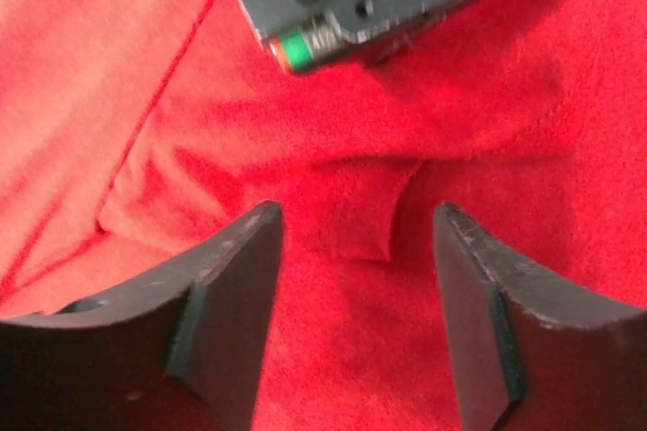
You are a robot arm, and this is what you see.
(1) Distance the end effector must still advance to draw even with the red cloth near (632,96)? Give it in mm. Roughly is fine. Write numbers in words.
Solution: thirty-three millimetres
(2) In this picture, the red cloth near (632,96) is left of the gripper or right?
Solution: right
